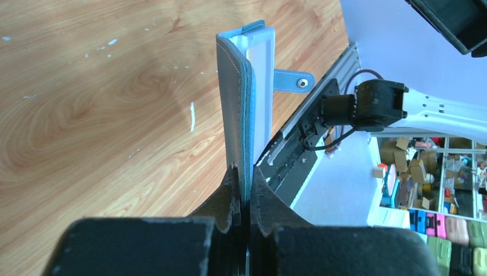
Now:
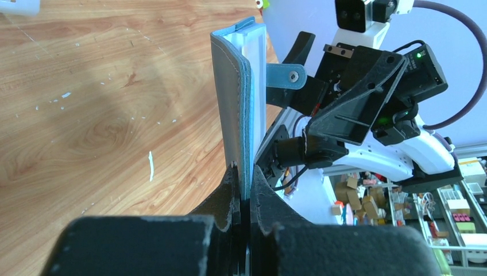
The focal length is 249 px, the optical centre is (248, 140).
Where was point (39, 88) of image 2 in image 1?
[88, 35]
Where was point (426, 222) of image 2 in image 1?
[480, 195]
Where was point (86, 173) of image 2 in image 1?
[132, 121]
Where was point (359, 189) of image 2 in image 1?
[409, 151]
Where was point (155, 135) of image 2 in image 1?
[198, 85]
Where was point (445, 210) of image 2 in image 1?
out of view
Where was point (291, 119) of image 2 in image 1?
[345, 72]
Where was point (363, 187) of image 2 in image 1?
[414, 150]
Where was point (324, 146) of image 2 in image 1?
[375, 111]
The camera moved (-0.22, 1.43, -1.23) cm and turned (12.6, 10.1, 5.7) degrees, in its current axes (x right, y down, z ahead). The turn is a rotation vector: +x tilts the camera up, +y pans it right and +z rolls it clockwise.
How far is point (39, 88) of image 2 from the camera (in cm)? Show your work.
In image 1: (88, 35)
Lens distortion: small
Corrected for the turn = (88, 35) rotated by (-12.6, -10.1, -5.7) degrees = (23, 104)
Parallax in x = 23 - 39 = -16 px
Pixels from centre = 23 - 248 = -225 px
Depth = (focal length * move right - pixels from centre * move ahead) / parallax = (249 * (-0.22) - (-225) * (-1.23)) / (-16) = (-54.78 - 276.75) / (-16) = -331.53 / (-16) = 20.7 cm
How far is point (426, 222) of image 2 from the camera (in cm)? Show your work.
In image 1: (480, 195)
Lens distortion: small
Corrected for the turn = (480, 195) rotated by (-12.6, -10.1, -5.7) degrees = (426, 224)
Parallax in y = 224 - 222 = 2 px, too small to triangulate
Depth ~ 395.6 cm
